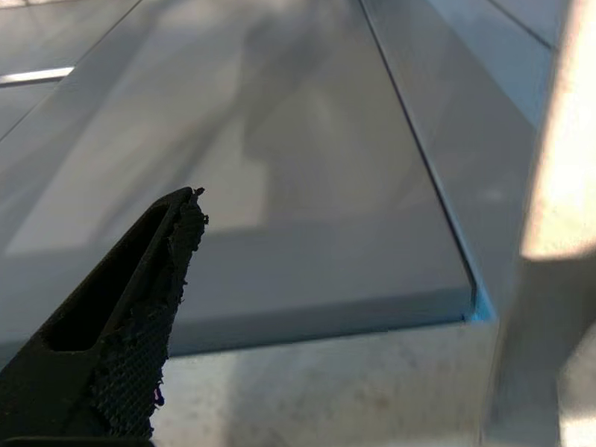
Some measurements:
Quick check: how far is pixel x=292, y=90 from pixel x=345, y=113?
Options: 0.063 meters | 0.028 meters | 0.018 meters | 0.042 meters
0.063 meters

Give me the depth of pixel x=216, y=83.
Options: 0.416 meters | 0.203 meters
0.416 meters

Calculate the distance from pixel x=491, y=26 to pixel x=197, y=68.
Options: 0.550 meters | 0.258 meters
0.258 meters

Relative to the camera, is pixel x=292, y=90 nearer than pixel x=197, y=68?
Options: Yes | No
Yes

